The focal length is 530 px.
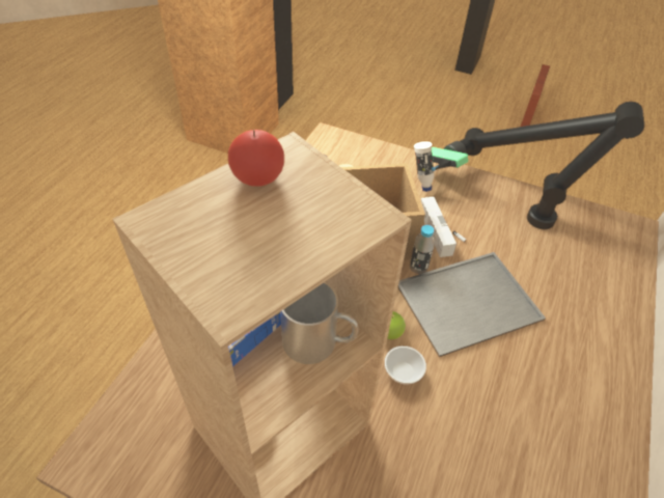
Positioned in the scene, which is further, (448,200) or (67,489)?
(448,200)

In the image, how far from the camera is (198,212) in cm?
66.5

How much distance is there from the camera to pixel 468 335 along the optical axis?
1279 millimetres

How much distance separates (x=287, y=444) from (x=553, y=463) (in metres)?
0.546

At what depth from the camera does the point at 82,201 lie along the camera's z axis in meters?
2.561

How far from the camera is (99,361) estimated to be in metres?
1.993

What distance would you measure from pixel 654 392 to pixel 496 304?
0.388 metres

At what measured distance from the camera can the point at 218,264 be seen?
61.0 centimetres

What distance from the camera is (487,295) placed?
1.363 metres

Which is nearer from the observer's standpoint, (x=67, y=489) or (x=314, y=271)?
(x=314, y=271)

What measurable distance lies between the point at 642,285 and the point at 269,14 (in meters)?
1.997

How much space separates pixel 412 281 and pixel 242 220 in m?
0.804

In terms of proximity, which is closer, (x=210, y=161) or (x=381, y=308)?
(x=381, y=308)

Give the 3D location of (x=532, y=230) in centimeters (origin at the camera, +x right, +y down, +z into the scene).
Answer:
(58.0, -5.2, 152.8)

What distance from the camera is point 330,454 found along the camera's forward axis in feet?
3.519

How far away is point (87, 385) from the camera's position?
75.90 inches

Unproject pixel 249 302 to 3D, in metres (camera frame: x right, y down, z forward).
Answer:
(-0.090, 0.058, 0.576)
